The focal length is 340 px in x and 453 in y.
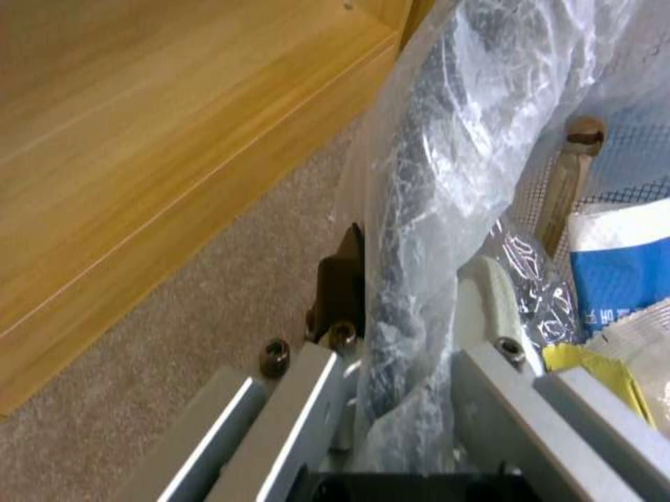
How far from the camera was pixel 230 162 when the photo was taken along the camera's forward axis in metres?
0.366

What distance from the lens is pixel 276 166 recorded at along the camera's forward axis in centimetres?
44.3

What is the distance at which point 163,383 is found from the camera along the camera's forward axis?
35.3 cm

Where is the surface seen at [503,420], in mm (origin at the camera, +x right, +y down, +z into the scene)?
(40, 29, 79)

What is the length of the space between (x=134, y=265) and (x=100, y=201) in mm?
55

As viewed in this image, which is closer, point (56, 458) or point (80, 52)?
point (56, 458)

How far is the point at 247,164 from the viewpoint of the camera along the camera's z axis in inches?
15.44

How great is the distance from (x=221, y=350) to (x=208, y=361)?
0.016m

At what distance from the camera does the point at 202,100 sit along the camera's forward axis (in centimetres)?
38.3

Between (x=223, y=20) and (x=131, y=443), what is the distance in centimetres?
38.5

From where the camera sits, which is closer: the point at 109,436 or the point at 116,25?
the point at 109,436

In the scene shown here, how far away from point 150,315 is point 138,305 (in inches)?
0.64

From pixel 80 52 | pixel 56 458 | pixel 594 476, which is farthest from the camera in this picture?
pixel 80 52

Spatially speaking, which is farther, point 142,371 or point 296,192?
point 296,192

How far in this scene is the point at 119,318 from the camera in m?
0.364

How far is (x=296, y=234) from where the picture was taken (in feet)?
1.460

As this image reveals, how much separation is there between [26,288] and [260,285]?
8.38 inches

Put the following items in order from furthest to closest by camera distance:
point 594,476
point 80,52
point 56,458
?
point 80,52
point 56,458
point 594,476

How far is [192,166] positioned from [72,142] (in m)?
0.117

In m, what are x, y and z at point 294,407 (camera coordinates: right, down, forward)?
(-0.009, 0.027, 0.079)

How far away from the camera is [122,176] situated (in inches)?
13.09

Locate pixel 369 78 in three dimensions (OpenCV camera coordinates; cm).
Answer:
(5.4, -19.5, 50.0)

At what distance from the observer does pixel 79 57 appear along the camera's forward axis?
15.00 inches
